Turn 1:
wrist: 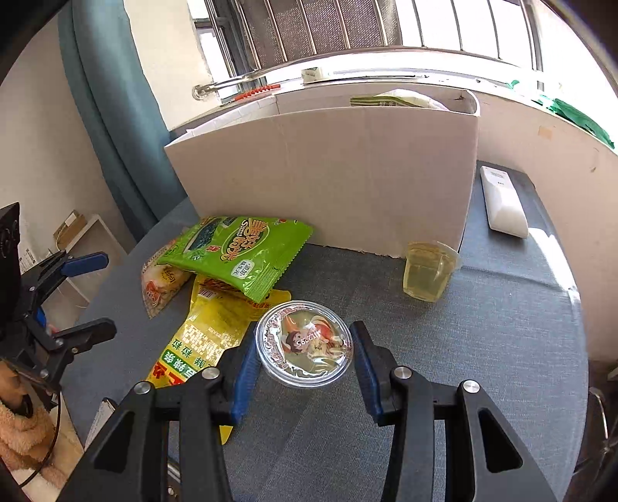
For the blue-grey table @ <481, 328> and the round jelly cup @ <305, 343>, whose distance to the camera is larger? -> The blue-grey table
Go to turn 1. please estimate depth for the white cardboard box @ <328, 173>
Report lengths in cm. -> 15.4 cm
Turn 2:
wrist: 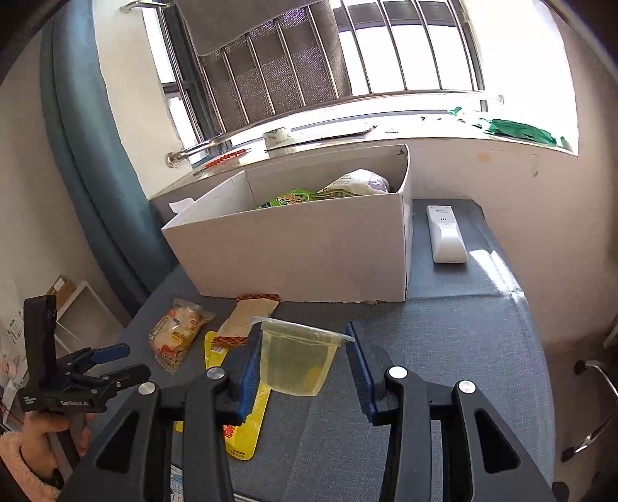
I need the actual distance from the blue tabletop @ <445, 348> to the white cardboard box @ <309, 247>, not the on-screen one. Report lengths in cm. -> 15.6 cm
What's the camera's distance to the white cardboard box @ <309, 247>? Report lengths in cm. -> 21.8 cm
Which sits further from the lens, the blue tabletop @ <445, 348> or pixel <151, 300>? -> Pixel <151, 300>
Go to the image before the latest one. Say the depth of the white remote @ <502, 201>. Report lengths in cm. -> 16.8 cm
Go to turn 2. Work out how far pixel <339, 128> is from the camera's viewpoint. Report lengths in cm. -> 61.9 cm
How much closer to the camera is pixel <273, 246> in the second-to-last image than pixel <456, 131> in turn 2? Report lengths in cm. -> 18.4 cm
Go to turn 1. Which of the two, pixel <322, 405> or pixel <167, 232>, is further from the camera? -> Pixel <167, 232>
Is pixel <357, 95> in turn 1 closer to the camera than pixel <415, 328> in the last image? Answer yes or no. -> No
